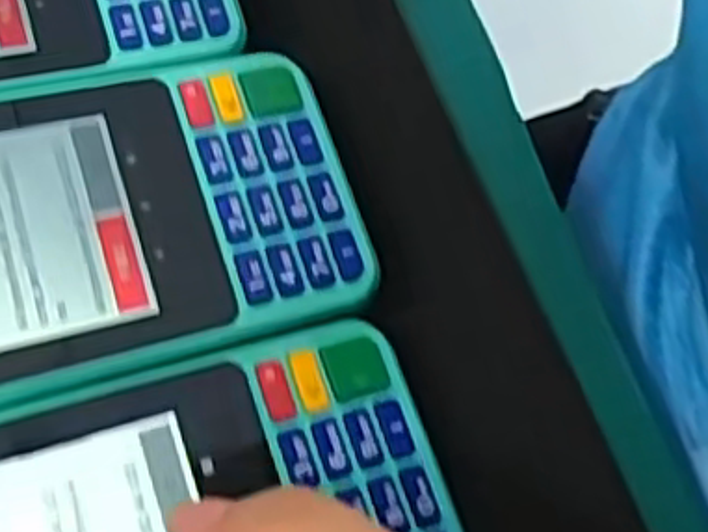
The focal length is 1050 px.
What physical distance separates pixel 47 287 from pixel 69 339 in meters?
0.013

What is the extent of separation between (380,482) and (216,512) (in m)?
0.065

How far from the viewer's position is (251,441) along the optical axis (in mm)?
243

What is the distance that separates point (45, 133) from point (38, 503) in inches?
3.35

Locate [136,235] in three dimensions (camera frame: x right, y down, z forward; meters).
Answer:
(-0.052, -0.007, 0.248)

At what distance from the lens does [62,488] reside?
0.735 feet

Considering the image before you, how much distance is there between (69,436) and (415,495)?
79 mm

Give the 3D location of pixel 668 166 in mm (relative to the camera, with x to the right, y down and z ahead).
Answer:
(104, -34, 358)

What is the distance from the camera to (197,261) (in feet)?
0.820

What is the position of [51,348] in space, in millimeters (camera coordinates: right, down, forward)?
(-67, 18, 233)

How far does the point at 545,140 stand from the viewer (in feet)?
1.701

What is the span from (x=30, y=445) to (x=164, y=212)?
0.061 metres

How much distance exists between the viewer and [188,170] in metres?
0.257

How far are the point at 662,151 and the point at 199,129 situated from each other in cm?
17.8

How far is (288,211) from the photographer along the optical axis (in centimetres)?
26.2

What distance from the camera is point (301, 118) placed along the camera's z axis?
27.2cm

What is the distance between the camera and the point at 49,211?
0.795 feet

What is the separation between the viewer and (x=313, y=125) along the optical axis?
272 millimetres
